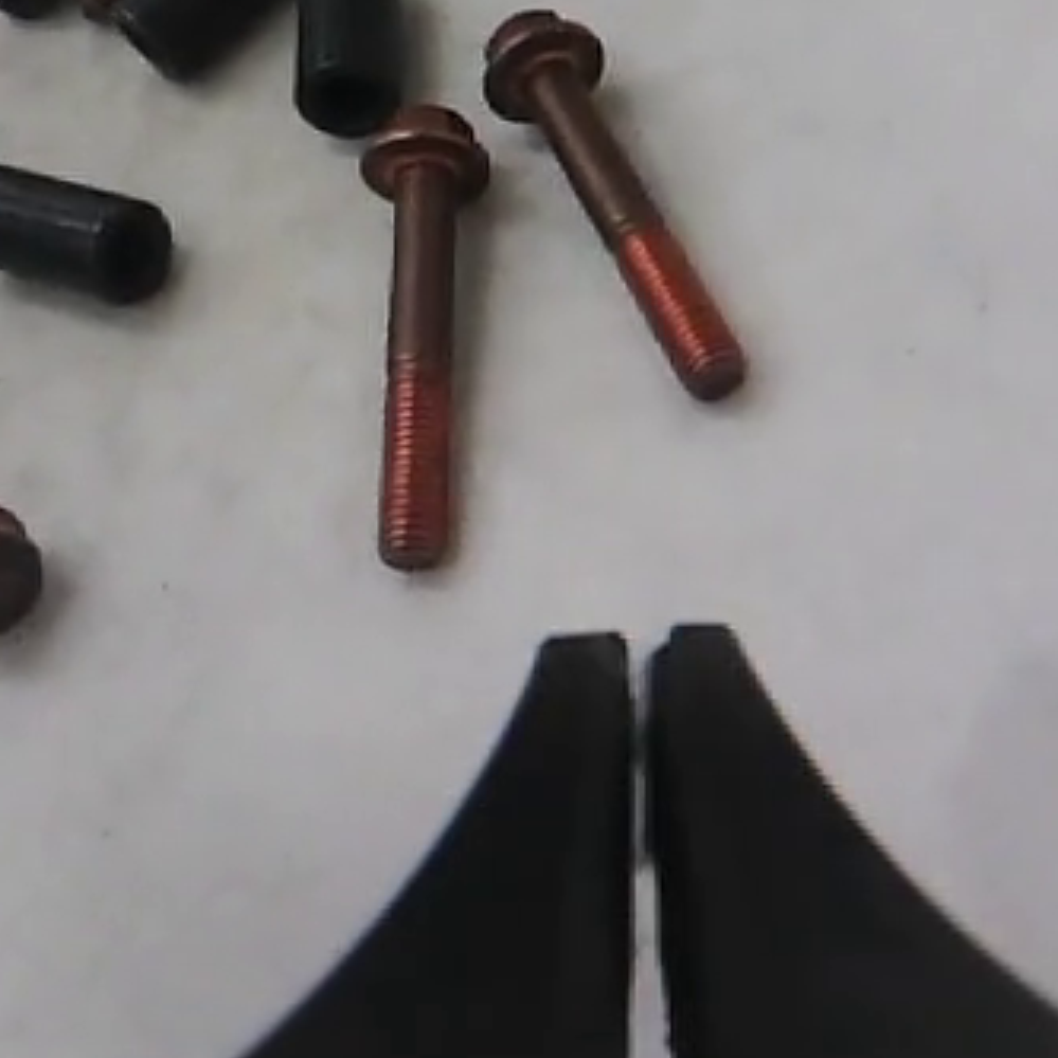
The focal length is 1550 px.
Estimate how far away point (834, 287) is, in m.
0.23
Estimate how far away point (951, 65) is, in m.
0.25
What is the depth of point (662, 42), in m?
0.27
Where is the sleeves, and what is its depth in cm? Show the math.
Location: (58, 230)
Edges: (46, 282), (73, 181)
Span in pixels = √((73 − 46)² + (282 − 181)²) = 105 px
Physical span ≈ 1.7 cm
Distance from the camera = focal length × physical span / span in pixels = 1550 × 1.7 / 105 = 25.1 cm
